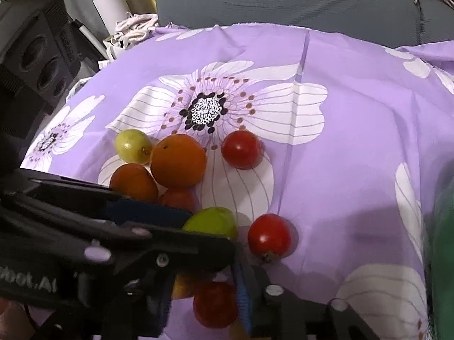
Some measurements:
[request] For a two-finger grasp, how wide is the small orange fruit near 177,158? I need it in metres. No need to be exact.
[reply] Approximately 0.04 meters.
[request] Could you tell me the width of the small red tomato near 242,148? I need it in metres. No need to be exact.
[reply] Approximately 0.03 meters.
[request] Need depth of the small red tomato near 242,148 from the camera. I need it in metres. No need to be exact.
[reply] Approximately 0.17 meters.
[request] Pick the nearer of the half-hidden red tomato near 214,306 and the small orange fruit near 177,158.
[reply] The half-hidden red tomato.
